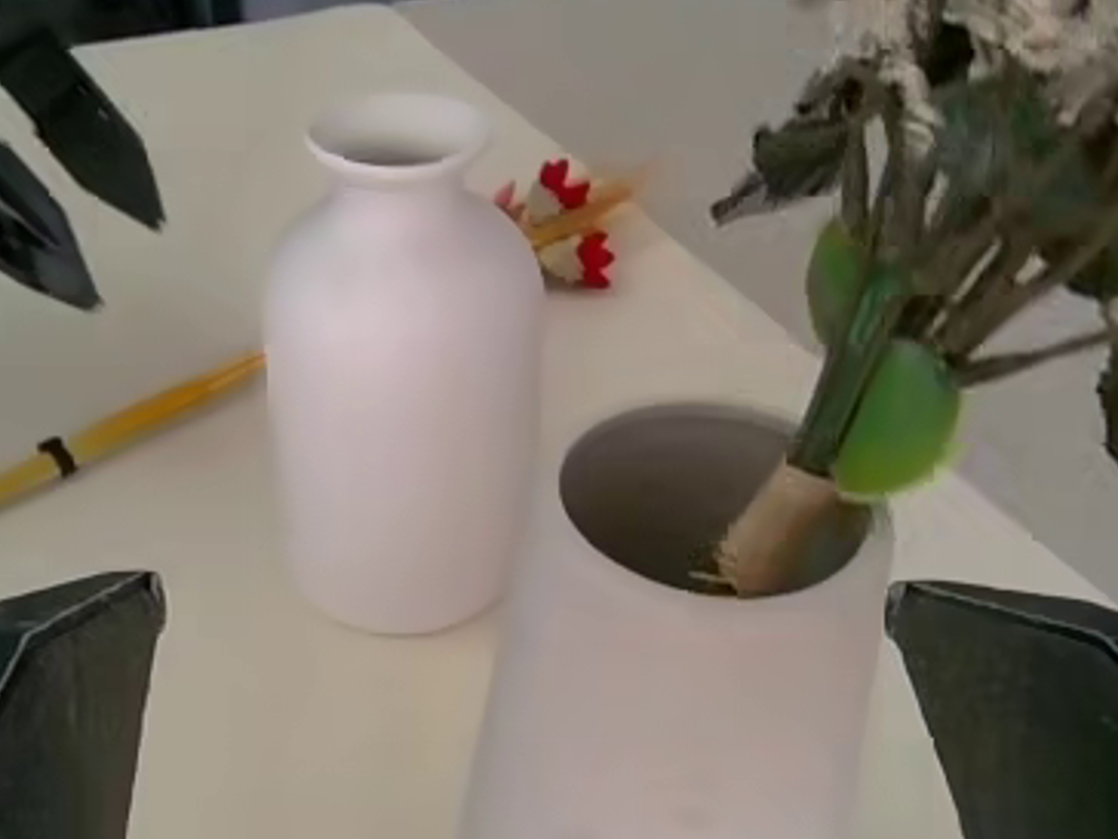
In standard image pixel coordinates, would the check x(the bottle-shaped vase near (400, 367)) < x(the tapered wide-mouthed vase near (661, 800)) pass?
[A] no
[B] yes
B
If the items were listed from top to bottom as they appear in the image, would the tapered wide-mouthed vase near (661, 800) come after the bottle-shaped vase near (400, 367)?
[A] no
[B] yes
B
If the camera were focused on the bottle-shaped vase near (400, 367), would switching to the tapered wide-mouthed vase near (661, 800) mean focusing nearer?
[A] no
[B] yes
B
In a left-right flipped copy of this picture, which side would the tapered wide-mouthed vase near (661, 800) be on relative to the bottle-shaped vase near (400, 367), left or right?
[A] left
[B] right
A
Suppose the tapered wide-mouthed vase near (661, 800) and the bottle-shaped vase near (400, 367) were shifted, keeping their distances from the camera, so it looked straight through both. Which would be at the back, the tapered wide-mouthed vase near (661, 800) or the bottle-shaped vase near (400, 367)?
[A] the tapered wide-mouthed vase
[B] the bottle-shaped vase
B
